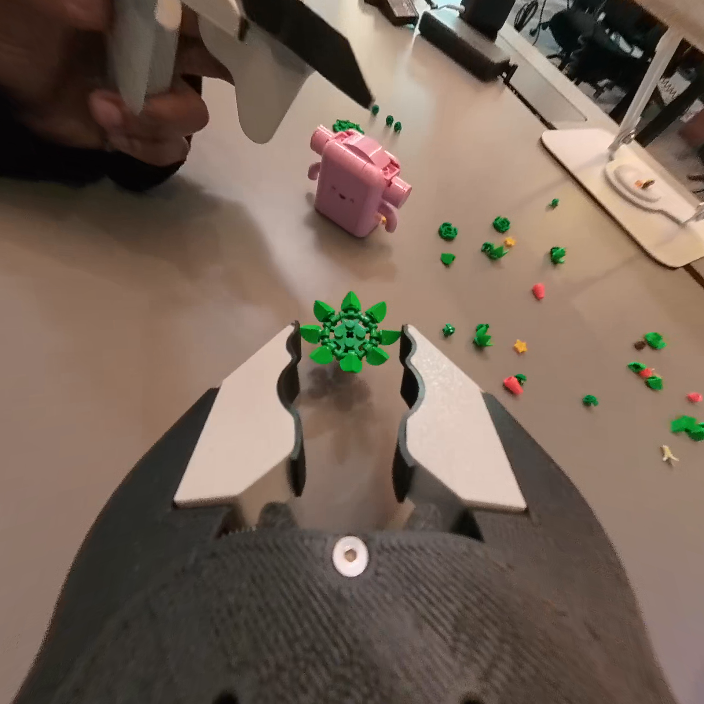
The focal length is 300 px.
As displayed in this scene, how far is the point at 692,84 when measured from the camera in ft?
4.12

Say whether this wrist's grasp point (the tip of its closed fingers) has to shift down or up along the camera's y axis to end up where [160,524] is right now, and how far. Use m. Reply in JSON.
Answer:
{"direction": "down", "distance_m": 0.048}

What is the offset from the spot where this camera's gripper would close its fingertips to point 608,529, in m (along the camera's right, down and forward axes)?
(0.149, 0.118, 0.020)

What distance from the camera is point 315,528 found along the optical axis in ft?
0.46

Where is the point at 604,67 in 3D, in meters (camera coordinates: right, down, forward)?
(1.291, -1.452, 1.508)

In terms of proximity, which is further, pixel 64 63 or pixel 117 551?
pixel 64 63

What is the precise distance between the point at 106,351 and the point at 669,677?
325 millimetres

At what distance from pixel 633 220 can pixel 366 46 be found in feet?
1.24

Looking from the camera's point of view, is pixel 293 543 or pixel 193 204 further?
pixel 193 204

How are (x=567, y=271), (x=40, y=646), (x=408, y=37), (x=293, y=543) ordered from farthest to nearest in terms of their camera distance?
(x=408, y=37) → (x=567, y=271) → (x=40, y=646) → (x=293, y=543)

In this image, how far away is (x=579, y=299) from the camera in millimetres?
257

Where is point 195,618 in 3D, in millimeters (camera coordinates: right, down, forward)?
(-23, 39, 43)

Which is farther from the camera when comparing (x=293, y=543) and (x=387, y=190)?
(x=387, y=190)

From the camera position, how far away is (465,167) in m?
0.30

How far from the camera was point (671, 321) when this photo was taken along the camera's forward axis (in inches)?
10.81

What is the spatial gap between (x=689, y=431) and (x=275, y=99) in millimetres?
346

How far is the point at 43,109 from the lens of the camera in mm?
151

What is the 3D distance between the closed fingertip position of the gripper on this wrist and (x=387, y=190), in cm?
10.3

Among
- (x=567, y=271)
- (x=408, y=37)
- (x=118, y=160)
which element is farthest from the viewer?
(x=408, y=37)

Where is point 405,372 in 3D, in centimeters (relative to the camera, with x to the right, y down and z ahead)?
(1.9, 0.8, 10.7)

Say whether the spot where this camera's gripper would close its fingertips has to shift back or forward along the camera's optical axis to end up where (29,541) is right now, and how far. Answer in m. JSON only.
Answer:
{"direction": "back", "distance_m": 0.038}

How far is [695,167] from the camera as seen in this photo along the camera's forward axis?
8.166 ft

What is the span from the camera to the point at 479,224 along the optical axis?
0.27m

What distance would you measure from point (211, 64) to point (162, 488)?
0.698 feet

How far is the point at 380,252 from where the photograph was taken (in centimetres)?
22.4

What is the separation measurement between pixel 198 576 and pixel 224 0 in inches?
5.06

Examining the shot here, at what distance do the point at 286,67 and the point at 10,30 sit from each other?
0.11 metres
